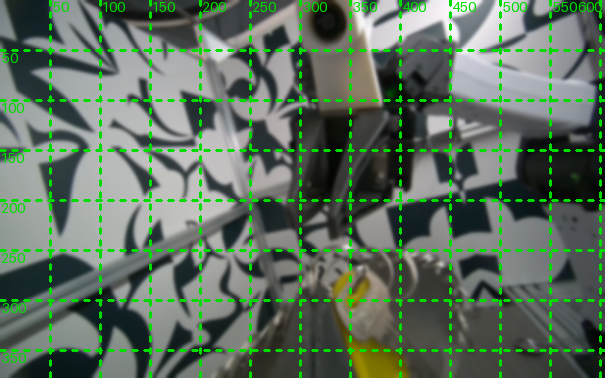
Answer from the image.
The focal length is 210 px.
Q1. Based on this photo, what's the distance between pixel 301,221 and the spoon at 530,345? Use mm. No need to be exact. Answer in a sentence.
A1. The estimated distance from the spoon at 530,345 to pixel 301,221 is 634 millimetres.

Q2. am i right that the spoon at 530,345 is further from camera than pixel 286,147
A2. No.

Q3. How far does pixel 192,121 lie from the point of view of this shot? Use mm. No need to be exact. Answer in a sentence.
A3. The camera is separated from pixel 192,121 by 658 millimetres.

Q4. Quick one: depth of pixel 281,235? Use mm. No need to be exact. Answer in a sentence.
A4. The z-distance from the camera to pixel 281,235 is 806 millimetres.

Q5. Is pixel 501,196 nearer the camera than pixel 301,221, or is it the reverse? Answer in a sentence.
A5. Of pixel 501,196 and pixel 301,221, the camera is closer to pixel 301,221.

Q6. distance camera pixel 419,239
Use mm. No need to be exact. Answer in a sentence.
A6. The camera is separated from pixel 419,239 by 657 millimetres.

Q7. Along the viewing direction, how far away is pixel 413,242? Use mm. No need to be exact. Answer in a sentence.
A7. The distance between the lens and pixel 413,242 is 663 millimetres.

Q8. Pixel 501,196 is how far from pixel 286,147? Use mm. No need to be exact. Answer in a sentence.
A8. The real-world distance between pixel 286,147 and pixel 501,196 is approximately 652 millimetres.

